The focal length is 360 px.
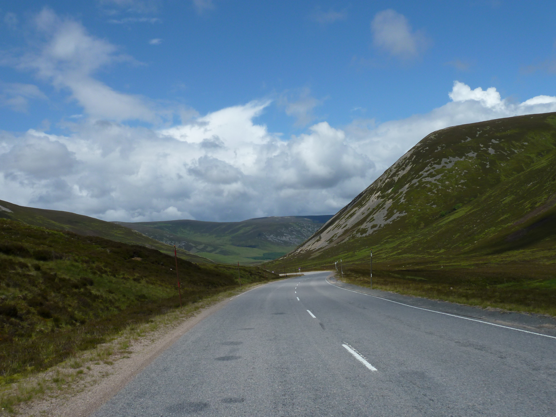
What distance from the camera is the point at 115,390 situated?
275 inches

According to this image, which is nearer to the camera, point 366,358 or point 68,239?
point 366,358

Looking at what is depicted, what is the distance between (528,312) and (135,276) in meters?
29.1

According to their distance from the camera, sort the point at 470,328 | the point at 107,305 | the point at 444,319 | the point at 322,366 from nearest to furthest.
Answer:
the point at 322,366
the point at 470,328
the point at 444,319
the point at 107,305

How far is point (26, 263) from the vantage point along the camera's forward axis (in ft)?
74.8

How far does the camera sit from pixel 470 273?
51.9 meters

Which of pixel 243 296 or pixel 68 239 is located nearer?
pixel 243 296

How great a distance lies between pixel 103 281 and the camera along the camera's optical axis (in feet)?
88.2

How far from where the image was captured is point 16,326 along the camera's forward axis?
50.0 feet

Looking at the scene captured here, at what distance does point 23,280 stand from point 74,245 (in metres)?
17.8

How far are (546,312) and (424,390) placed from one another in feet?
40.3

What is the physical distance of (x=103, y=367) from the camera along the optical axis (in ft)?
29.6

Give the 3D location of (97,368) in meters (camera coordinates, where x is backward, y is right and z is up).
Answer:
(-8.86, -4.52, -4.01)

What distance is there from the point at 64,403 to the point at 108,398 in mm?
761

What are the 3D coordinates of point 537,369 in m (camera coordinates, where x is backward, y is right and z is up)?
(-7.21, 5.15, -3.20)

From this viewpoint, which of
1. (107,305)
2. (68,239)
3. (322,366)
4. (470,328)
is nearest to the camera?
(322,366)

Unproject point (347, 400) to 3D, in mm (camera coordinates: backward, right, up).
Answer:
(-5817, 1130, -3117)

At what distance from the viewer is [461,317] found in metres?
14.8

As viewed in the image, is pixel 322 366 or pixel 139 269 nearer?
pixel 322 366

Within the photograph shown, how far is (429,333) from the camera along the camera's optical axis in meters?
11.3

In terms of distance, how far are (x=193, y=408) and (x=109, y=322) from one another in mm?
13733

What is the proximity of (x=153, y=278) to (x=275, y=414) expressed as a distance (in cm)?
3185

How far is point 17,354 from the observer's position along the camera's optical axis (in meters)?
10.8
